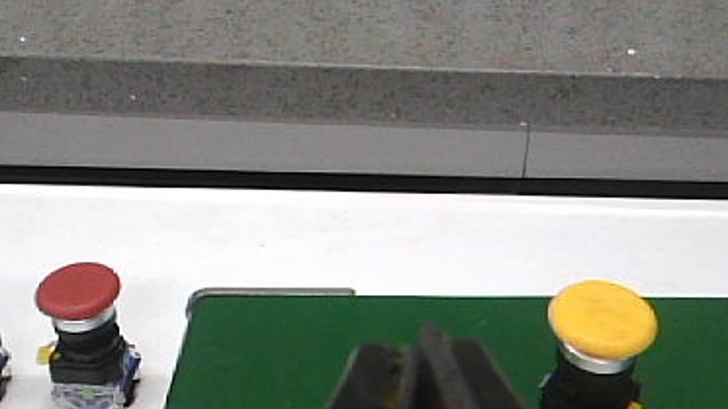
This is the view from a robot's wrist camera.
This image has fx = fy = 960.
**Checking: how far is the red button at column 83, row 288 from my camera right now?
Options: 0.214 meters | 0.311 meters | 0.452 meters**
0.452 meters

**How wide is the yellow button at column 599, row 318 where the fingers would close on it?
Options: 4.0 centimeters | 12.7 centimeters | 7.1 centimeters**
4.0 centimeters

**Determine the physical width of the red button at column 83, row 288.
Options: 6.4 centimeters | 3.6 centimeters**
3.6 centimeters

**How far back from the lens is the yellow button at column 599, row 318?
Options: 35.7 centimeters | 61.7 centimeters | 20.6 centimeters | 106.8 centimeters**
35.7 centimeters

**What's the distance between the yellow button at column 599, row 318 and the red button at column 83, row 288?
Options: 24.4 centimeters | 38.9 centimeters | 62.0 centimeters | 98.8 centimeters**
24.4 centimeters

